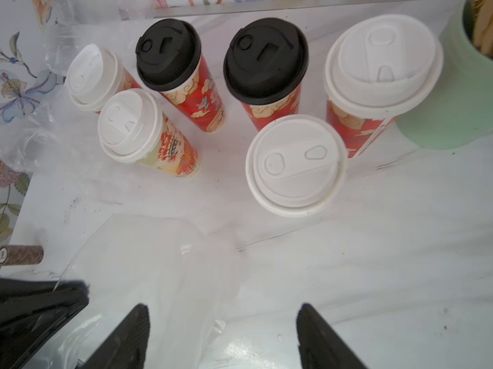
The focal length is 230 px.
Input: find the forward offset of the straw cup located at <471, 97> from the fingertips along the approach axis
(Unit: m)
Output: 0.177 metres.
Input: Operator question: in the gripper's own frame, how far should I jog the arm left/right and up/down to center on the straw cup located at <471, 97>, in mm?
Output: Right by 241 millimetres and up by 61 millimetres.
